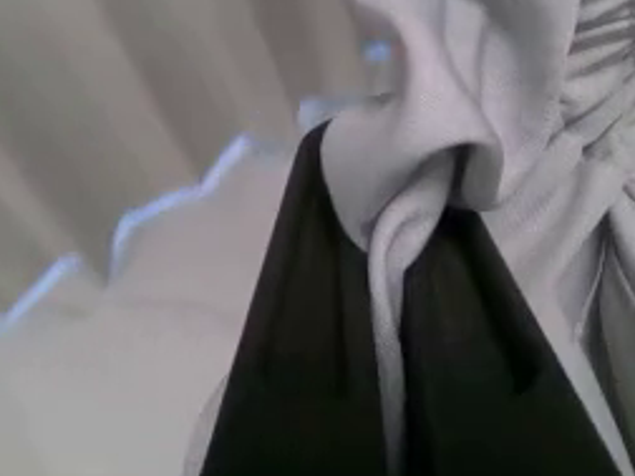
Range to the surface at (36,351)?
Answer: About 4.5 feet
Range to the surface at (129,8)?
Answer: About 4.0 feet
Range to the surface at (26,195)?
Answer: About 4.3 feet
